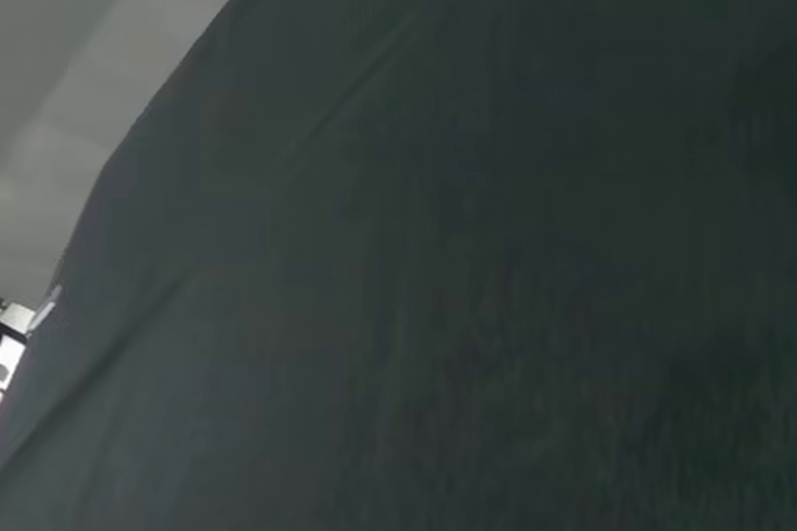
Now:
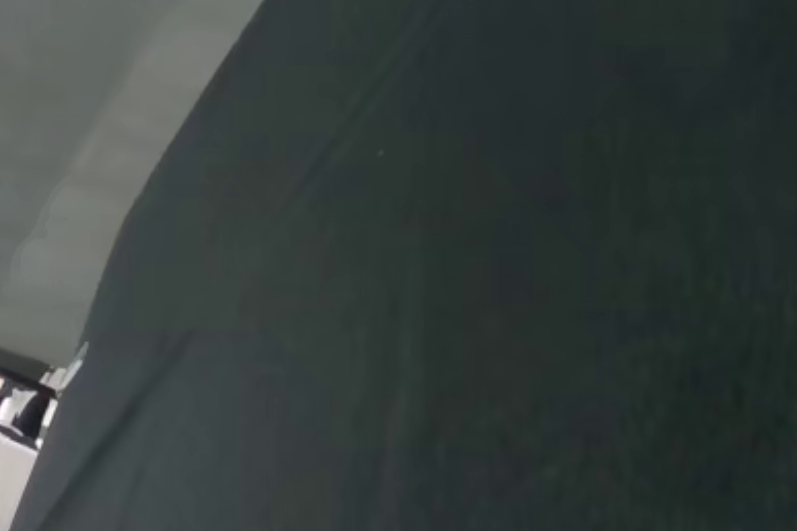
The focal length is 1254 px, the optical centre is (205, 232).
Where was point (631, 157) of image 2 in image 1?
[635, 159]
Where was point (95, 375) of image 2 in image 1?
[69, 320]
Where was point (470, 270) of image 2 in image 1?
[469, 251]
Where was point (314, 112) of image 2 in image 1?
[311, 80]
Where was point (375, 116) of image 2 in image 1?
[377, 91]
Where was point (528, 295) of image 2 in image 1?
[526, 280]
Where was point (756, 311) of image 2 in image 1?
[748, 315]
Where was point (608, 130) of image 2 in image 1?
[614, 131]
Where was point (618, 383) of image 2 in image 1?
[611, 370]
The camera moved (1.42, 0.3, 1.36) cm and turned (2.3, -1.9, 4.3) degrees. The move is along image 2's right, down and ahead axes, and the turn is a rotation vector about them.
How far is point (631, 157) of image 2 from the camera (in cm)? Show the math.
Match in image 1: (635, 159)
Lens distortion: small
Without the rotation = (635, 159) rotated by (-2.3, 1.9, -4.3) degrees = (676, 175)
Disparity in x = 676 - 631 = 45 px
Pixels from centre = 676 - 205 = 471 px
Depth = (focal length · move right - pixels from centre · move ahead) / disparity = (1254 · 1.42 - 471 · 1.36) / 45 = (1780.68 - 640.56) / 45 = 1140.12 / 45 = 25.3 cm
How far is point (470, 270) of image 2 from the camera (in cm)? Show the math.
Match in image 1: (469, 251)
Lens distortion: small
Without the rotation = (469, 251) rotated by (-2.3, 1.9, -4.3) degrees = (516, 280)
Disparity in x = 516 - 470 = 46 px
Pixels from centre = 516 - 205 = 311 px
Depth = (focal length · move right - pixels from centre · move ahead) / disparity = (1254 · 1.42 - 311 · 1.36) / 46 = (1780.68 - 422.96) / 46 = 1357.72 / 46 = 29.5 cm
